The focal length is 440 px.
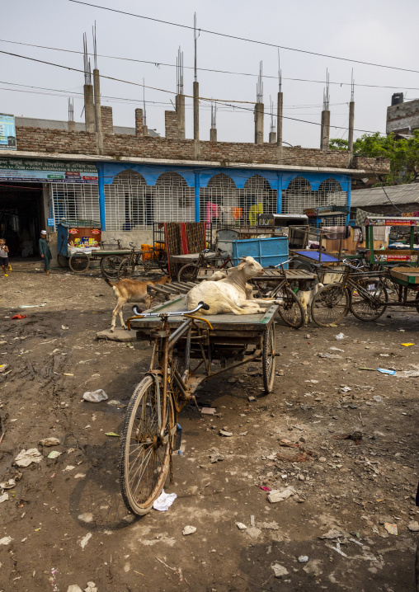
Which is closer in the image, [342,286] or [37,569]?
[37,569]

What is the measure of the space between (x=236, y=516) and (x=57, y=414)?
2539 millimetres

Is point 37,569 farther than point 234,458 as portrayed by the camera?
No

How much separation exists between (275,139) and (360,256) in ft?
93.4

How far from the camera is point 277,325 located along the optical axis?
9047 mm

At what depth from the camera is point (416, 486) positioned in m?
3.37

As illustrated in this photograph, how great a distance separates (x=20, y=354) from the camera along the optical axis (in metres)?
6.87

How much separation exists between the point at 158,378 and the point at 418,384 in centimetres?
394

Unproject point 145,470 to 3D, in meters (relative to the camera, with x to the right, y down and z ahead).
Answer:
(-0.49, 1.35, 3.36)

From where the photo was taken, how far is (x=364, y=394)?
17.3 ft

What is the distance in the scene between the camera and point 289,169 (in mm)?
21906

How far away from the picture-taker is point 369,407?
4.87 metres

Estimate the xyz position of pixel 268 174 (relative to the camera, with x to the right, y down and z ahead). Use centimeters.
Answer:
(297, -612, 2189)

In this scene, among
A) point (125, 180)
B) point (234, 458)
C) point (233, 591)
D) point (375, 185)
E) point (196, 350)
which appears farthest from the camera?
point (375, 185)

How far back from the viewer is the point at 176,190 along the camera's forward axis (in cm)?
2064

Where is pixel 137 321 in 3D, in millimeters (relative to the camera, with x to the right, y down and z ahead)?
(-738, 257, 4449)

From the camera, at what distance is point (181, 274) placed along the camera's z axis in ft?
44.2

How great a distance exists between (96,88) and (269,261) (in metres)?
12.8

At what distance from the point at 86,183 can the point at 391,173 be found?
2476 cm

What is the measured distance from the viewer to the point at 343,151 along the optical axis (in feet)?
76.3

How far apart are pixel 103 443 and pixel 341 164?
22.4 m

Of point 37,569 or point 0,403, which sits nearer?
point 37,569

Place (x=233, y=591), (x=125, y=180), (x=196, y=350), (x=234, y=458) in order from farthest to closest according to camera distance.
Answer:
1. (x=125, y=180)
2. (x=196, y=350)
3. (x=234, y=458)
4. (x=233, y=591)
